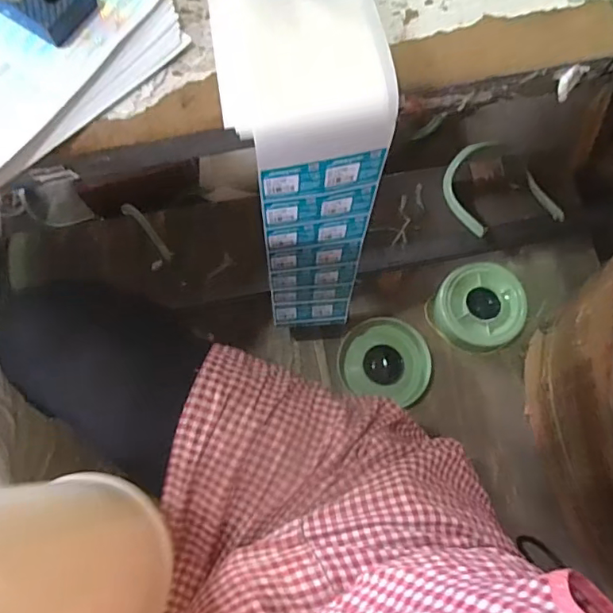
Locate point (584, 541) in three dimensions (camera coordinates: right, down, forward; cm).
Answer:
(39.6, 33.4, 74.5)

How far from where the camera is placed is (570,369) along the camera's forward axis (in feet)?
2.381

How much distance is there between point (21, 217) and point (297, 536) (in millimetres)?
939

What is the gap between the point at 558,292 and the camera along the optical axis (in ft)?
3.203

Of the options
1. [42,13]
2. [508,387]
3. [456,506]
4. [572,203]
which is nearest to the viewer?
[42,13]

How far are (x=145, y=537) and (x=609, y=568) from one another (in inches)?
24.30

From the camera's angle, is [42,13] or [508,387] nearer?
[42,13]

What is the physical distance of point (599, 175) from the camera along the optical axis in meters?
1.013

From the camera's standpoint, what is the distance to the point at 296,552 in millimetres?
417

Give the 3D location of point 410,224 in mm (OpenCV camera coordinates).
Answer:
(198, -158, 994)

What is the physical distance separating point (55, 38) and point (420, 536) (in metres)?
0.480

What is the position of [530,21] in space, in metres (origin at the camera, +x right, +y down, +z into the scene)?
(0.182, -0.232, 0.423)

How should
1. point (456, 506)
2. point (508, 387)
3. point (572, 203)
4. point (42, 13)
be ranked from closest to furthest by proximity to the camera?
point (42, 13) < point (456, 506) < point (508, 387) < point (572, 203)

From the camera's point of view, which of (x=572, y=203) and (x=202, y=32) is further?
(x=572, y=203)

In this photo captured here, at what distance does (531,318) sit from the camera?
0.947 meters

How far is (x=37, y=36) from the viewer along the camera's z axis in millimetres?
394

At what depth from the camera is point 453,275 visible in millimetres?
924

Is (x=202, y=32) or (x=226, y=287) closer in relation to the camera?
(x=202, y=32)

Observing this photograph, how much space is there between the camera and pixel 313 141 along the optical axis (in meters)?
0.413

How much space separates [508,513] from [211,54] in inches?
32.58

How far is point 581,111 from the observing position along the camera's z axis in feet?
3.420

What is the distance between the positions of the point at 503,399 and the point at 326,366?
1.046ft

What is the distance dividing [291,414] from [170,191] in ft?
2.487
